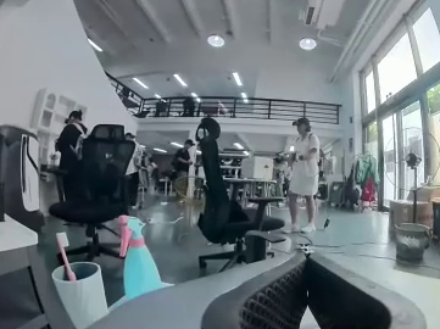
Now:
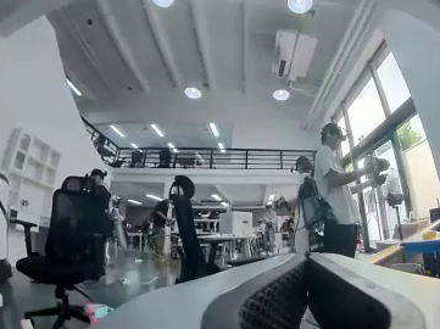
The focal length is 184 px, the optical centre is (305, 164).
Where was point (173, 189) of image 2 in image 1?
[199, 131]
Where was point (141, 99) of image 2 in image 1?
[163, 50]
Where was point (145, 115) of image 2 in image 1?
[168, 65]
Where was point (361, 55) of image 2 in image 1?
[396, 7]
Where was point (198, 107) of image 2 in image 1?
[221, 56]
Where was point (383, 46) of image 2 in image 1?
[421, 1]
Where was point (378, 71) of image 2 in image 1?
[414, 26]
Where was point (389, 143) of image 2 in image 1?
[417, 103]
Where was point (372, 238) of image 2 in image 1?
[386, 197]
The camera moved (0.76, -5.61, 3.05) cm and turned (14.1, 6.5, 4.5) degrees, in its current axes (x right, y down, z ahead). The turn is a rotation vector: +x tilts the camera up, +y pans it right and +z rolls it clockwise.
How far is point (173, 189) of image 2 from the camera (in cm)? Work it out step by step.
In image 1: (199, 131)
Lens distortion: too large to triangulate
Estimated depth: about 114.9 cm
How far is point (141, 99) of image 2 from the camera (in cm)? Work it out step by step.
In image 1: (163, 50)
Lens distortion: too large to triangulate
Estimated depth: about 585.1 cm
